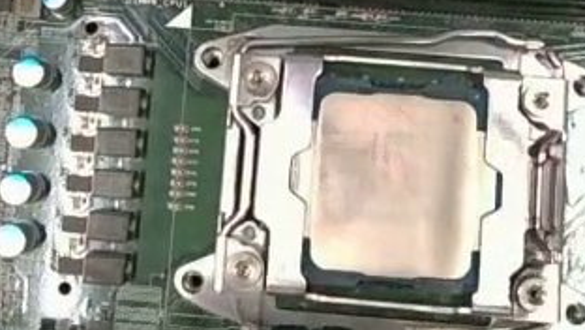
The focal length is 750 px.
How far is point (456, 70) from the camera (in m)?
0.184
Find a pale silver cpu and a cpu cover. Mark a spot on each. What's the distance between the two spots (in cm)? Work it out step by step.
Pale silver cpu: pixel (392, 188), depth ≈ 17.8 cm
Cpu cover: pixel (265, 177), depth ≈ 18.1 cm
Gap in the image plane ≈ 3.1 cm
Depth gap = 18.1 - 17.8 = 0.3 cm
Distance = sqrt(gap in the image plane^2 + depth gap^2) = sqrt(3.1^2 + 0.3^2) = 3.1 cm
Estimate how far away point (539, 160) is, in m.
0.180
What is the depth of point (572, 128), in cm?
18.6
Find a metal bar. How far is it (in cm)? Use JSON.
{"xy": [443, 40], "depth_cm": 18.7}
